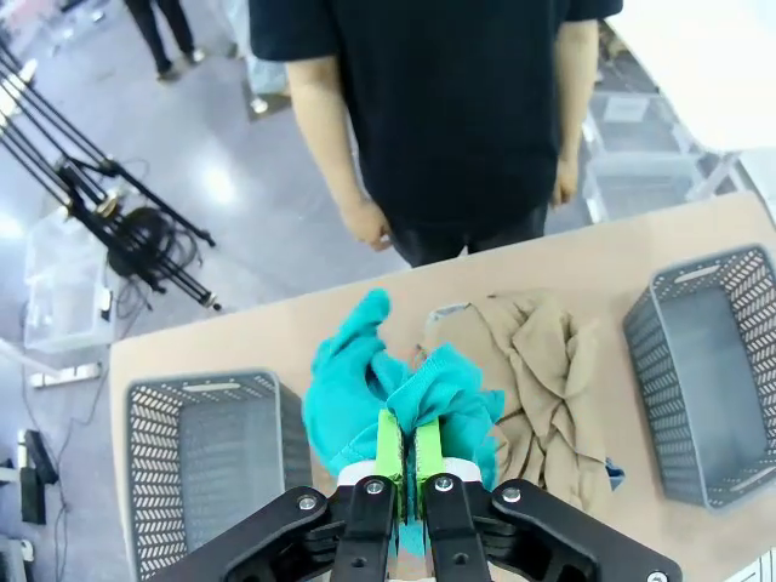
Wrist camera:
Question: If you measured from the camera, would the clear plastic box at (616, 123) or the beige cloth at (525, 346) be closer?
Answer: the beige cloth

